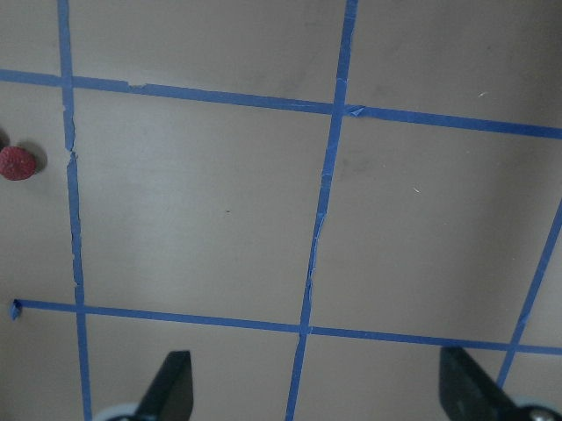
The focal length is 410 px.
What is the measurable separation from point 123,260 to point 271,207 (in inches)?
6.44

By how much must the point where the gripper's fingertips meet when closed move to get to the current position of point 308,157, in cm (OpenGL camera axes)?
(1.3, 10.9, -22.4)

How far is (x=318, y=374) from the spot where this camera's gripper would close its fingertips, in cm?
33.5

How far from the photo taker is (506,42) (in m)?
0.350

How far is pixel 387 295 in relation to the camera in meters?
0.433

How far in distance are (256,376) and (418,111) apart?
1.099 ft

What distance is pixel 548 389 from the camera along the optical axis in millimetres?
475

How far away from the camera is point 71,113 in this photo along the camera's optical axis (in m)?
0.371

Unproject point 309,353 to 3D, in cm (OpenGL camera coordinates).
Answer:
(3.0, -16.0, -45.8)

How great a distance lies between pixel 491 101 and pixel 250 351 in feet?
1.156

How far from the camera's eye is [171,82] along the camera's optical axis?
36.2 centimetres

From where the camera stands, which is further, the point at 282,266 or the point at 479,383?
the point at 282,266

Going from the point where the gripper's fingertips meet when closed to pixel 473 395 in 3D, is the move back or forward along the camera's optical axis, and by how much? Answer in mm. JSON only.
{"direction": "back", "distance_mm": 41}

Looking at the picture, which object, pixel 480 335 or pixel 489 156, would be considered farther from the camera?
pixel 480 335

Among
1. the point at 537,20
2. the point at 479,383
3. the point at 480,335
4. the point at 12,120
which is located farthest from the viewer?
the point at 480,335

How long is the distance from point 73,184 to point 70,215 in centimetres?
3.3

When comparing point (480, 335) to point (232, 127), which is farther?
point (480, 335)

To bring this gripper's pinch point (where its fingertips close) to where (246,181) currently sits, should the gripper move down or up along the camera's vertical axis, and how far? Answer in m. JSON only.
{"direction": "up", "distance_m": 0.086}

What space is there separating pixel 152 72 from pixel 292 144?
0.140m

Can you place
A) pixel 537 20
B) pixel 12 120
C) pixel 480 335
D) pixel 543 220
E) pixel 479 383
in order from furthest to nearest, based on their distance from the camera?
pixel 480 335 > pixel 543 220 > pixel 12 120 > pixel 537 20 > pixel 479 383

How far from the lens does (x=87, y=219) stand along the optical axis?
0.405 metres

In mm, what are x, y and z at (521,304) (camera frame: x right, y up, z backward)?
(257, -100, -437)

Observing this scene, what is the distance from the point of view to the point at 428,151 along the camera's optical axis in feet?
1.252

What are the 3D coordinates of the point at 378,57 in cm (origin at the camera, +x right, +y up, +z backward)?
(8.3, 13.5, -35.4)

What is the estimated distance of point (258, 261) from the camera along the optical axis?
0.420 metres

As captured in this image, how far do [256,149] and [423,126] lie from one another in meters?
0.155

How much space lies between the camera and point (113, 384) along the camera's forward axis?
47.4 centimetres
